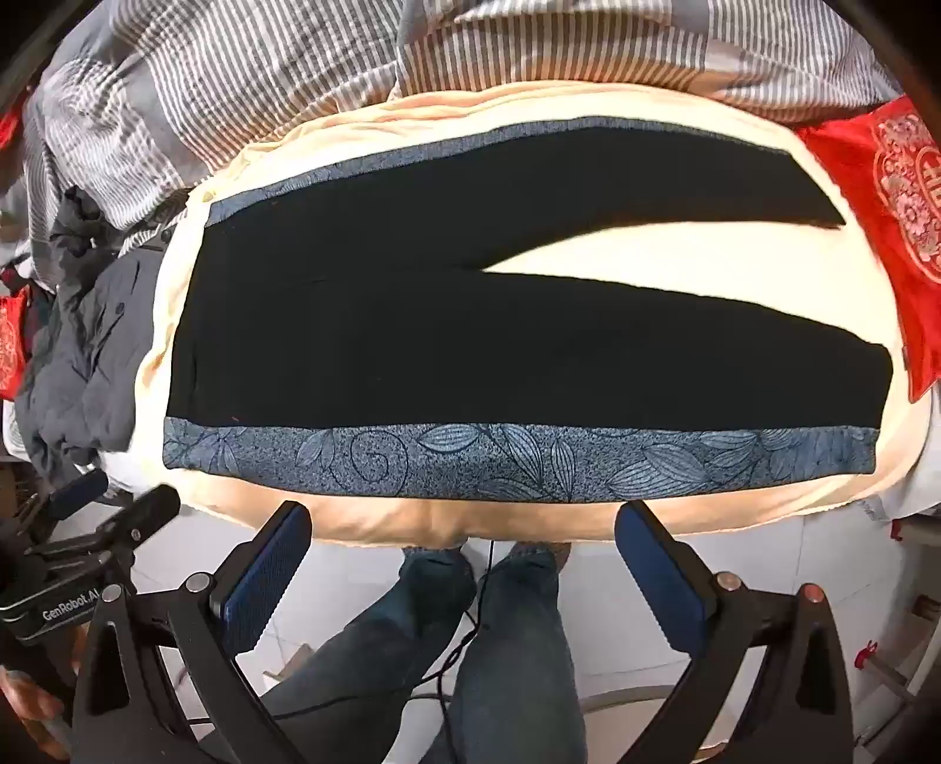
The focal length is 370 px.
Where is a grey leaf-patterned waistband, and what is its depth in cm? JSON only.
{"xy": [485, 462], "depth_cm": 25.9}
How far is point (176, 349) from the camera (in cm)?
31.8
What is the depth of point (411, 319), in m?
0.28
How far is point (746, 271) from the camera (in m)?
0.23
